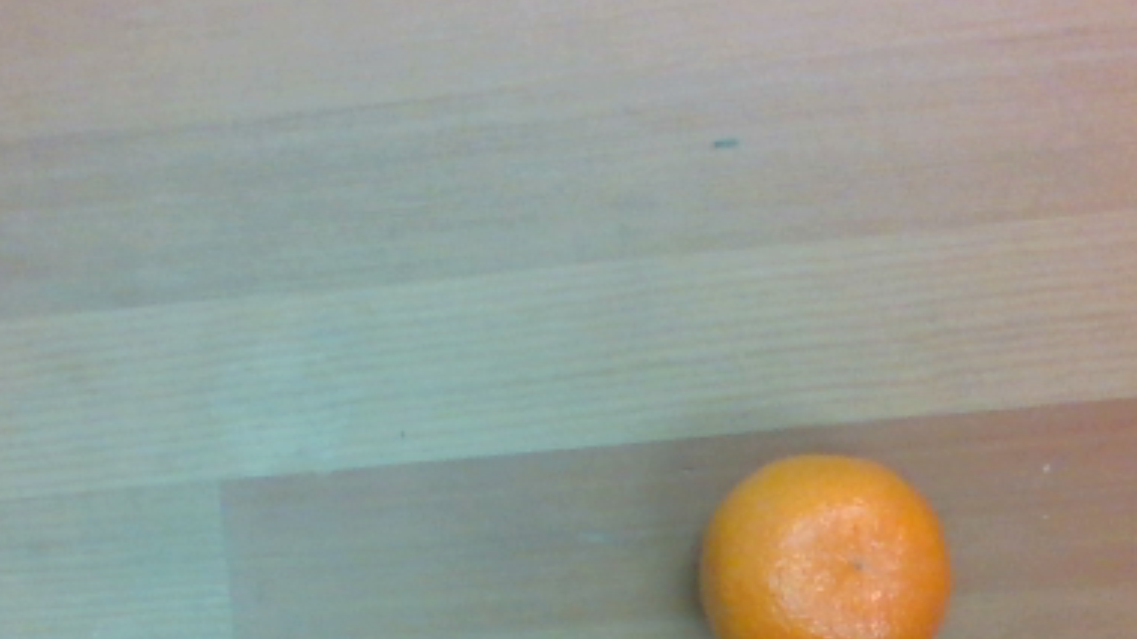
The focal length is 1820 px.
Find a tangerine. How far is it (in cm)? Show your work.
Position in the image: (821, 577)
Endpoints: (698, 575), (951, 575)
Apparent size = 951 - 698 = 253 px
Actual size ≈ 5.1 cm
Distance from the camera = focal length · actual size / apparent size = 1820 · 5.1 / 253 = 36.7 cm
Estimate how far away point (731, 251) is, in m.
0.414
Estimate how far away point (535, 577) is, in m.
0.415
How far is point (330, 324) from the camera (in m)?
0.417
